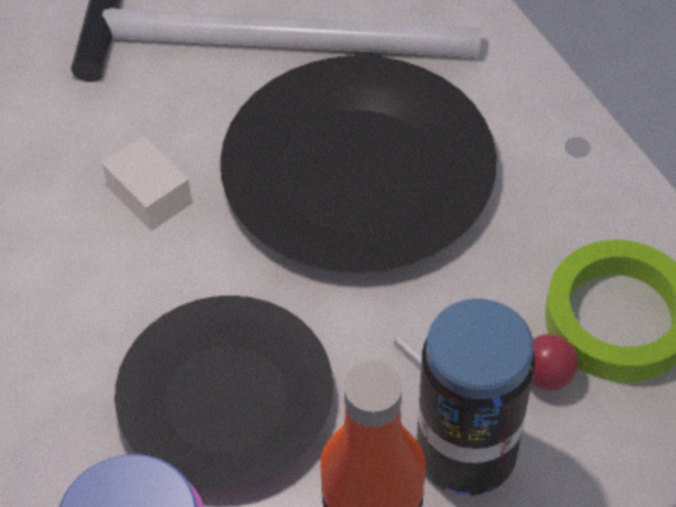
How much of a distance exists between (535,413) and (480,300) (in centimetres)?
15.5

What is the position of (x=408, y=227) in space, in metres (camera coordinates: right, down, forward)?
(0.053, -0.020, 1.037)

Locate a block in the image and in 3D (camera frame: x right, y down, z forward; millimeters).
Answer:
(146, 183), at (-144, -53, 1036)

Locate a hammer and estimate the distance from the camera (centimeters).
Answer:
(248,31), 113.6 centimeters

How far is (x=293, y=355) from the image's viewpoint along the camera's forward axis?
97.1 centimetres

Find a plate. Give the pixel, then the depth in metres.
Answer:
[358, 163], 1.077 metres

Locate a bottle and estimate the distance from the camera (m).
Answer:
(372,489), 0.753 m

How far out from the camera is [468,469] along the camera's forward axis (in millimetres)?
881

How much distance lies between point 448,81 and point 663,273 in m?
0.239

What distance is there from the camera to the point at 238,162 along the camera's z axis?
106.6 cm

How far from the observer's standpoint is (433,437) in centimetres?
87.0

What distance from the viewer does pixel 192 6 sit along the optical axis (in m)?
1.184

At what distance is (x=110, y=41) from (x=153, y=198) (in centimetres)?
18.5

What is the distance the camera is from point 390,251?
101.6 cm

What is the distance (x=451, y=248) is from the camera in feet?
3.392

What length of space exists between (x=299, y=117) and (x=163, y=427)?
29.0cm

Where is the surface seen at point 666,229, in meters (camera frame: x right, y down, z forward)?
(0.248, -0.018, 1.040)

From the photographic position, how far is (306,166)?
1076mm
